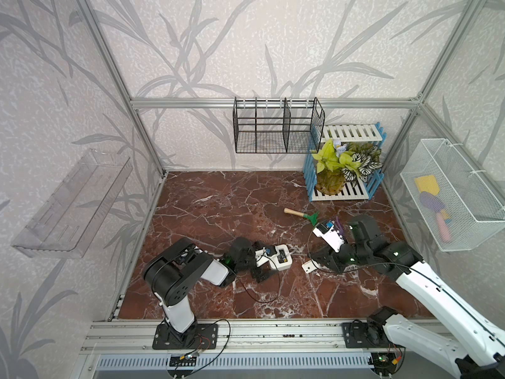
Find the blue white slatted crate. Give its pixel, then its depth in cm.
(363, 189), 112.9 cm
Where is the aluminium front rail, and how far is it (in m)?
(234, 335), 0.766 m
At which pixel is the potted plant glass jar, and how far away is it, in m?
(339, 164), 0.921 m
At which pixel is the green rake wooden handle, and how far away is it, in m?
(313, 217), 1.042 m
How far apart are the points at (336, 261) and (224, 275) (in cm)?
32.1
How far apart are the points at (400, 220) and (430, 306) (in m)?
0.697
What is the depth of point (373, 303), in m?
0.821
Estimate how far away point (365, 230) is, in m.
0.564
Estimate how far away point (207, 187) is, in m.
1.161
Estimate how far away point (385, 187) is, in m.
1.219
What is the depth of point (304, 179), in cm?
118.7
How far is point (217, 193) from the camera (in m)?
1.139
